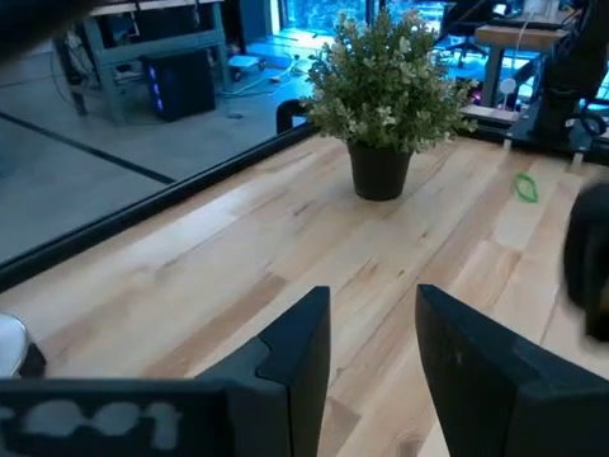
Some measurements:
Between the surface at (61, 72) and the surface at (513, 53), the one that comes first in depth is the surface at (513, 53).
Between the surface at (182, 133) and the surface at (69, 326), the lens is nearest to the surface at (69, 326).
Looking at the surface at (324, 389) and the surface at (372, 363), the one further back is the surface at (372, 363).
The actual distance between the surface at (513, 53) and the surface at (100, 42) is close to 2.91 m.
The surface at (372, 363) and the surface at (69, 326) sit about 0.27 m from each other.
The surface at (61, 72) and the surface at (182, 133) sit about 1.80 m from each other.
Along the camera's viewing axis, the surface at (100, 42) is 3.21 m out.
